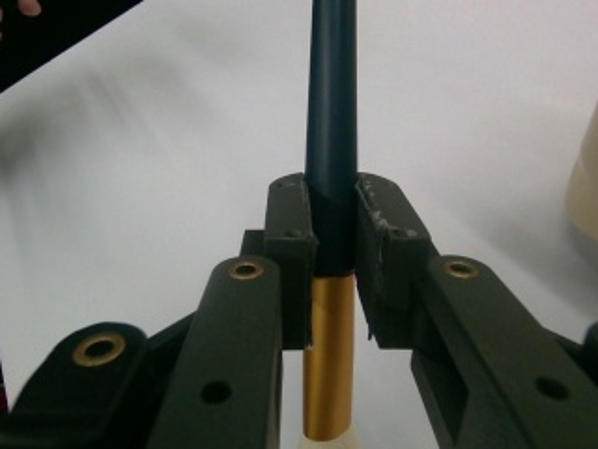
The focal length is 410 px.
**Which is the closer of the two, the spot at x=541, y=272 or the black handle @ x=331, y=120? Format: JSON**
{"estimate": "black handle @ x=331, y=120"}

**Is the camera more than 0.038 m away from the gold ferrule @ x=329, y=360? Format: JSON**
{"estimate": true}

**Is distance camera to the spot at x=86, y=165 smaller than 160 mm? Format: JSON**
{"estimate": false}

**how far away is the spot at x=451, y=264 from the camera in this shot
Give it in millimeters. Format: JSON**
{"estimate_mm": 75}

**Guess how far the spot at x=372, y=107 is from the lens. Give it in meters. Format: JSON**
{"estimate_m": 0.279}

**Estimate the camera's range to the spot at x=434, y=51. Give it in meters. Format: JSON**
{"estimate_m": 0.291}

